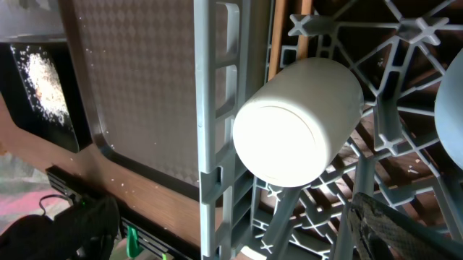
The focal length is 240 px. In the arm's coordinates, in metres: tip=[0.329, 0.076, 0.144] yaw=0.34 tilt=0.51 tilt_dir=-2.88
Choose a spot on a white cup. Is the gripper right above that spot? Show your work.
White cup: at (296, 123)
Where the gripper would land: (270, 162)
Error right in the picture ≈ 0.012 m
Error up in the picture ≈ 0.026 m
Picture right, in the arm's axes = (cos(yaw), sin(yaw)) = (cos(0.34), sin(0.34)) = (0.943, 0.333)
Picture up, in the arm's axes = (-sin(yaw), cos(yaw)) = (-0.333, 0.943)
Move = error right · picture right + error up · picture up = 0.012 · (0.943, 0.333) + 0.026 · (-0.333, 0.943) = (0.003, 0.029) m
Target = tip + move = (0.329, 0.076) + (0.003, 0.029) = (0.332, 0.105) m
Length of the move = √(0.003² + 0.029²) = 0.029 m
Lined up (within 0.02 m)? 0.029 ≥ 0.02, so no
